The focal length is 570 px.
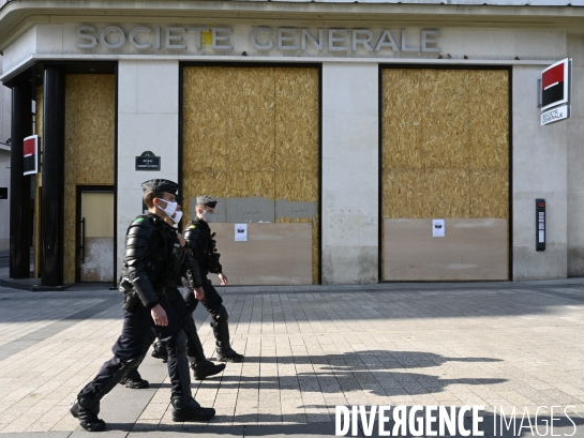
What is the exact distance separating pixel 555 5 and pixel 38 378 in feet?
49.3

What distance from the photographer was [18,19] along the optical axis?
15.2m

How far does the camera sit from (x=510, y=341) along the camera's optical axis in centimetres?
760

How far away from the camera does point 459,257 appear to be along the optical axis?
50.3ft

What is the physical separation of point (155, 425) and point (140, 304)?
970 millimetres

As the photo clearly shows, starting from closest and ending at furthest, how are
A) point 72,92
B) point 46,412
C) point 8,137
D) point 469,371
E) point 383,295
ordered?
point 46,412, point 469,371, point 383,295, point 72,92, point 8,137

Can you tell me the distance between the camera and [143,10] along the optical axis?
47.6ft

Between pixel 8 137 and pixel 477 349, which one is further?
pixel 8 137

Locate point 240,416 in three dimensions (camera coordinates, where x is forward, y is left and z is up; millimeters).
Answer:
(4750, 430, -1647)

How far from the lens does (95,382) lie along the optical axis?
4513 mm

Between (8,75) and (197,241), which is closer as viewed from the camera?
(197,241)

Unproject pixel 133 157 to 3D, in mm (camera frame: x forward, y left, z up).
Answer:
(14824, 4133, 1592)

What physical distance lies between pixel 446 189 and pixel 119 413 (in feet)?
39.7

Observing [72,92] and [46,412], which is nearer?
[46,412]

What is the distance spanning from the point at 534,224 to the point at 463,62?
475 centimetres

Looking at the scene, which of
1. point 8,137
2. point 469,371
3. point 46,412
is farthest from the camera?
point 8,137

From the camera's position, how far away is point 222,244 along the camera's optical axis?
15.1m

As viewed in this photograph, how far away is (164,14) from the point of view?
48.1ft

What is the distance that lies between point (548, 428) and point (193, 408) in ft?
9.11

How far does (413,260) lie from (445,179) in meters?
2.35

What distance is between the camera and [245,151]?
15.1 metres

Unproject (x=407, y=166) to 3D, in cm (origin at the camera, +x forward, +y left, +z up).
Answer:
(1528, -311, 141)

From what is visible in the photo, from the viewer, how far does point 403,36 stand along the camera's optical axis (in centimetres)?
1526
